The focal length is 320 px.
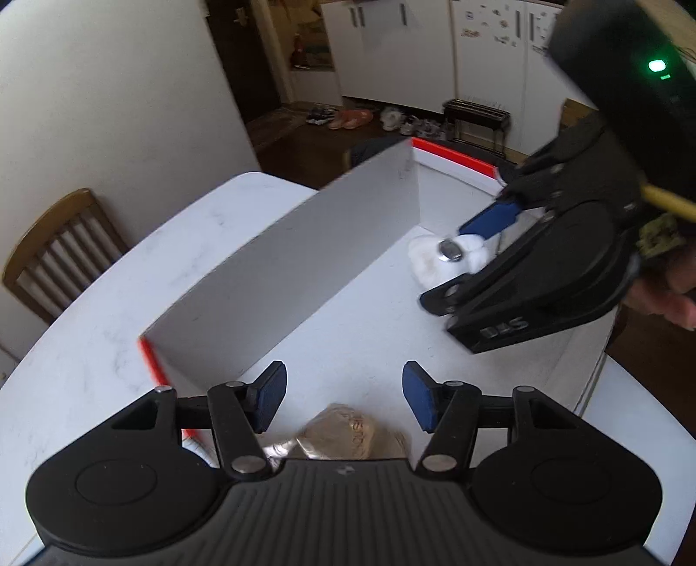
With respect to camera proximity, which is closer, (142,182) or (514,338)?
(514,338)

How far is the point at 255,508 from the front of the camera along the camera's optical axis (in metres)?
0.046

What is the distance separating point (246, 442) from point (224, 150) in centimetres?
125.6

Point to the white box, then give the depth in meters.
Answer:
(305, 244), 0.254 meters

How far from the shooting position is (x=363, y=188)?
0.266 m

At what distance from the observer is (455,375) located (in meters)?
0.243

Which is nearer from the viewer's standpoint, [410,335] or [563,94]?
[410,335]

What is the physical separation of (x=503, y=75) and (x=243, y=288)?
1.759m

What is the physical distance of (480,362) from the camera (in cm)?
24.5

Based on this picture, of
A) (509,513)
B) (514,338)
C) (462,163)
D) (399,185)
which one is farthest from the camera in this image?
(399,185)

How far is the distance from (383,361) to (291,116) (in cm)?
281.1

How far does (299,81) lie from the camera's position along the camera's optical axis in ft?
7.938

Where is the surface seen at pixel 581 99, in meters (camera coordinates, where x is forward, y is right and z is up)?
(1.038, 1.131, 0.909)

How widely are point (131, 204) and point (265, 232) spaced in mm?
1017

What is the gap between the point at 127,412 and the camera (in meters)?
0.074

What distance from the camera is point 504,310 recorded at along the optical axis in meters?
0.108

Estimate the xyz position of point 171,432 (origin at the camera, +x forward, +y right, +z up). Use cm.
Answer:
(7.0, -4.5, -3.7)

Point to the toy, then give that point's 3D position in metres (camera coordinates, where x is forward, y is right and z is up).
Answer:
(440, 257), at (0.200, 0.060, 0.021)

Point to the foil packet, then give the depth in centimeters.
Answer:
(344, 436), 18.6 centimeters

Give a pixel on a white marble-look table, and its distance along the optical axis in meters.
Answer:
(109,331), 0.345 meters

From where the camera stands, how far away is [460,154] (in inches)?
9.64
